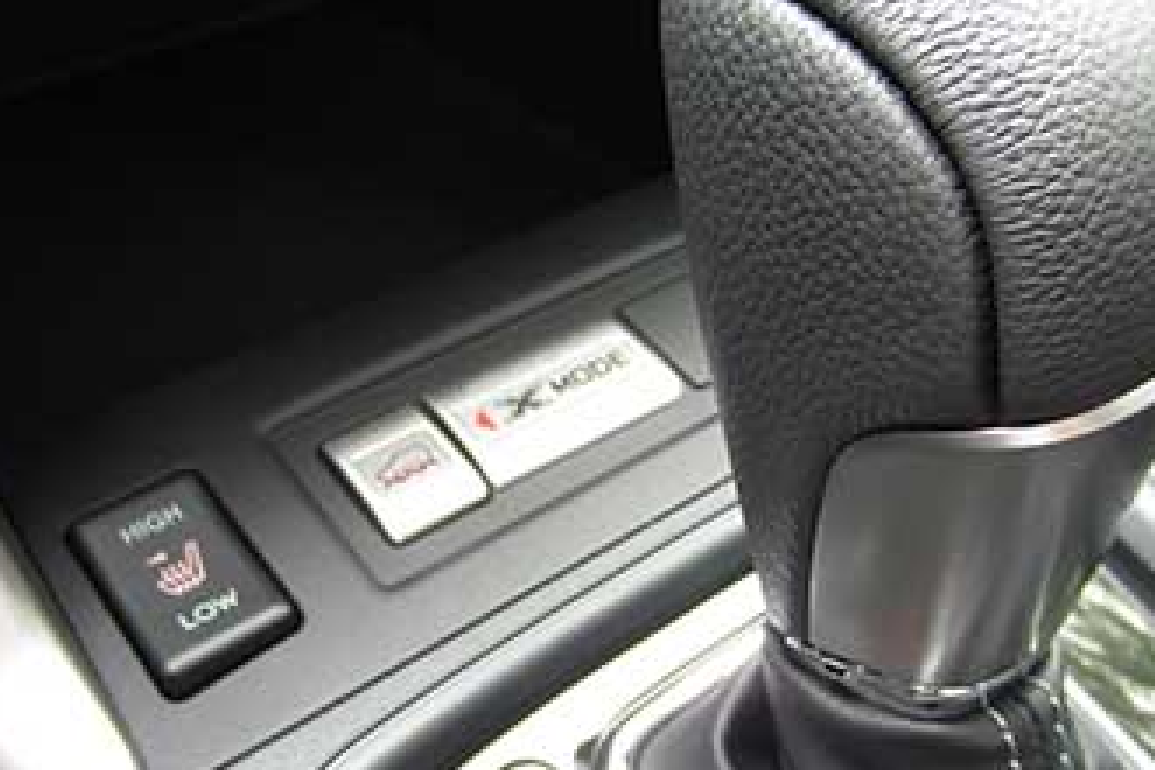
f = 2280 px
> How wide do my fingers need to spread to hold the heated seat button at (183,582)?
0.023m
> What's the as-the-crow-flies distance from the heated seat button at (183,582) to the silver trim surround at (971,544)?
0.145m
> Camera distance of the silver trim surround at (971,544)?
0.257m
